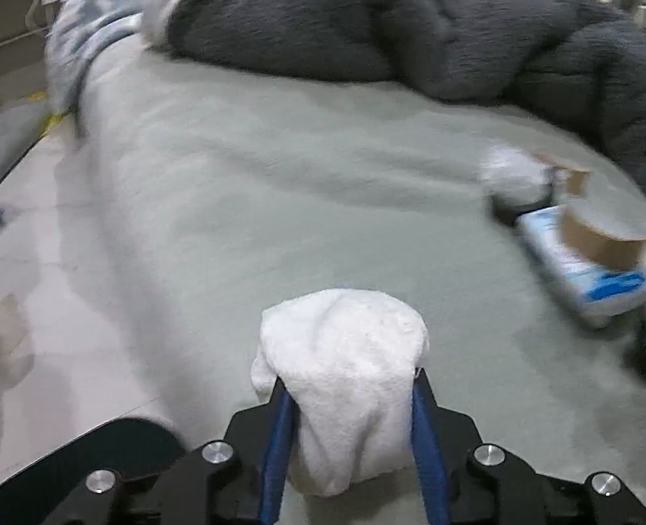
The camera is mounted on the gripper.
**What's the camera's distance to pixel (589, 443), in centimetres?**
Approximately 13.4 centimetres.

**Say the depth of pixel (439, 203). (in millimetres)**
It's about 237 millimetres away.

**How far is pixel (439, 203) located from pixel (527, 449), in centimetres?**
I get 15.3 centimetres.

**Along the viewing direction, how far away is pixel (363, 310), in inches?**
Pixel (363, 310) sits about 5.0 inches away.

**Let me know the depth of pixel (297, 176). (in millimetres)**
I'd estimate 245 millimetres.

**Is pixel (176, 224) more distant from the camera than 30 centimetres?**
Nope

